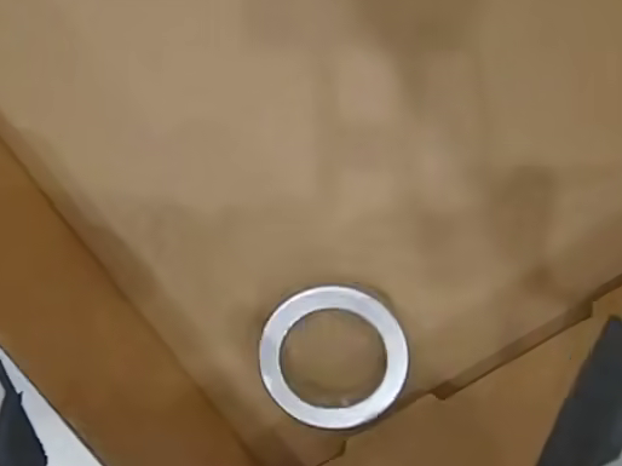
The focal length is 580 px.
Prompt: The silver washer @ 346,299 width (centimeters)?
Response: 4.9 cm

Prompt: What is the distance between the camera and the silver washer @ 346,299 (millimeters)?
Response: 191 mm

